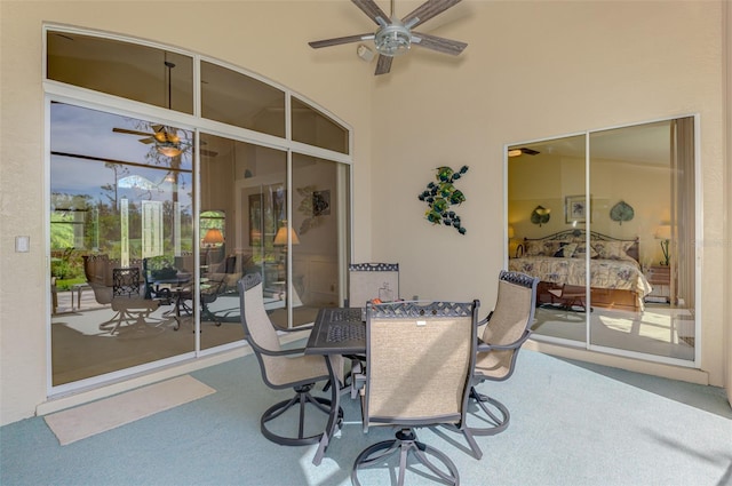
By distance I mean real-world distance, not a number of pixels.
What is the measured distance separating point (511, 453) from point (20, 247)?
394 cm

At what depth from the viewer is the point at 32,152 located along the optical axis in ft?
9.10

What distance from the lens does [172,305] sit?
3.80 m

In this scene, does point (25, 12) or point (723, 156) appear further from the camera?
point (723, 156)

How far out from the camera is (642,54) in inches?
140

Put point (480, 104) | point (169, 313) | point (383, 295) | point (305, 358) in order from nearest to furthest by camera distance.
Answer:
point (305, 358) → point (383, 295) → point (169, 313) → point (480, 104)

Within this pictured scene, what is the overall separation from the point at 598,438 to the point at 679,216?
8.13ft

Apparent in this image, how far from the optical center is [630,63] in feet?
11.9

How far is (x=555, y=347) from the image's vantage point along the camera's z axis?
413 cm

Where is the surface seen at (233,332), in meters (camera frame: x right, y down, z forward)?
(-1.63, 1.10, 4.25)

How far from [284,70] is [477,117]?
270cm

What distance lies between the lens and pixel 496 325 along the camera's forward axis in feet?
9.43

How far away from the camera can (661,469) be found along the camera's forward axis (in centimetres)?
208

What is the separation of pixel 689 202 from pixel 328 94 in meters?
4.59

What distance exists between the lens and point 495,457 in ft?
7.20

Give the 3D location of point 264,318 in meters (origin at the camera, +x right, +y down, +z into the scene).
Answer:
(-0.78, 0.58, 2.64)

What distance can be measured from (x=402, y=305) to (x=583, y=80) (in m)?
3.82

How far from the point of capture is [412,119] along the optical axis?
5465 mm

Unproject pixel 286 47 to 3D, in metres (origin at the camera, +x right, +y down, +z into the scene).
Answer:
(-1.07, -2.62, 4.62)

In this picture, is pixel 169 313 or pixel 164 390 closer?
pixel 164 390

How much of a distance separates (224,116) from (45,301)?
2501 mm

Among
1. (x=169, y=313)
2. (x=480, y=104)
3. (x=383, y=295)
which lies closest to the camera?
(x=383, y=295)

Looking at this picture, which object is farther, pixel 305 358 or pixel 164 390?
pixel 164 390
